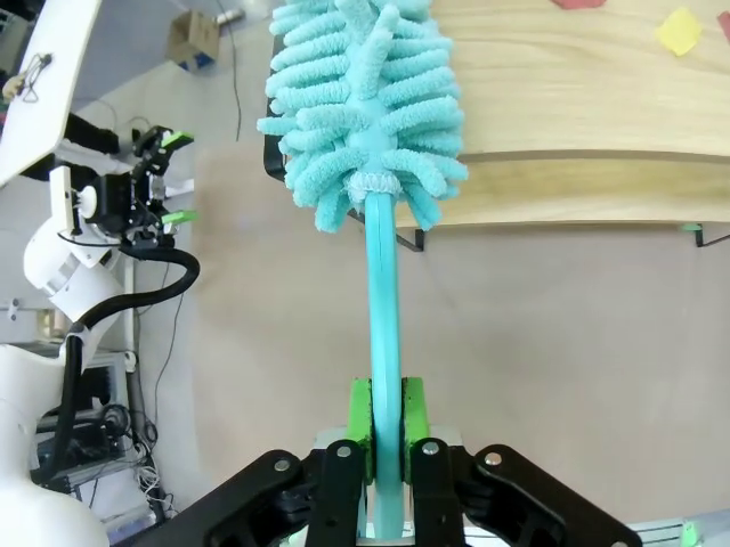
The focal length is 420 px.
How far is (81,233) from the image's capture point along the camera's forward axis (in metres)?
0.46

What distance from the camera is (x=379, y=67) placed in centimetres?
12.7

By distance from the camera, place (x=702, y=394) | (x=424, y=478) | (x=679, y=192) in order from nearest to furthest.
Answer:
(x=424, y=478) < (x=679, y=192) < (x=702, y=394)

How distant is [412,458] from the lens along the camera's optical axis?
99mm

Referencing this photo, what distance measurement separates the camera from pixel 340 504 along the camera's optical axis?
84 mm

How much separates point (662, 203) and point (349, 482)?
1.153ft

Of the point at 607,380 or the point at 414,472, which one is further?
the point at 607,380

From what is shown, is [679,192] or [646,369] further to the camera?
[646,369]

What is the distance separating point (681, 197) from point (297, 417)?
0.59 m

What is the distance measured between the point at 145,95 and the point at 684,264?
6.398ft

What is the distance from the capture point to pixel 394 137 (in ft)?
0.43

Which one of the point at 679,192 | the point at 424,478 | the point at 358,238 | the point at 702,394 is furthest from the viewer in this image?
the point at 358,238

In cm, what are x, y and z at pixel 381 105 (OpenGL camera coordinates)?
(0.9, 6.0, -13.0)

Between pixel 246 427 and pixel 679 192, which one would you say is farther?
pixel 246 427

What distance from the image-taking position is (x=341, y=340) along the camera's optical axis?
23.80 inches

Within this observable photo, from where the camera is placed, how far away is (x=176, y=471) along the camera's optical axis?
144.0 centimetres

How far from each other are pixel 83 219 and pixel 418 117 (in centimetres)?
49.0

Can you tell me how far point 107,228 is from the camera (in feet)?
1.49

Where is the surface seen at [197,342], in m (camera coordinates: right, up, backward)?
(-0.293, -0.107, -0.738)

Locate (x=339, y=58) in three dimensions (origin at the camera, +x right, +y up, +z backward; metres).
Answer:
(-0.005, 0.080, -0.133)

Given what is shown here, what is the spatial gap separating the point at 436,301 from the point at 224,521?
484mm

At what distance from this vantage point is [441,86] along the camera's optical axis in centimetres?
12.6

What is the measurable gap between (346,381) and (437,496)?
524mm
